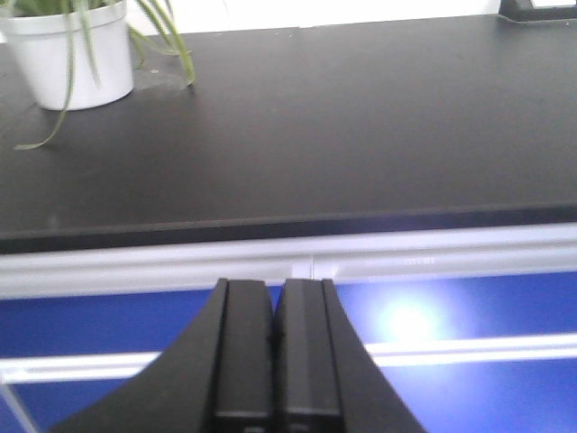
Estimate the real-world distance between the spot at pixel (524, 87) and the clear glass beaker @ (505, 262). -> I can't spot any clear glass beaker.
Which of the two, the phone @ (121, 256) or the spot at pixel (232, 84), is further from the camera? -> I don't see any phone in this image.
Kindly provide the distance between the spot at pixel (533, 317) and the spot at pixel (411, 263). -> 16.4 centimetres
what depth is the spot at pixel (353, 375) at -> 8.1 centimetres
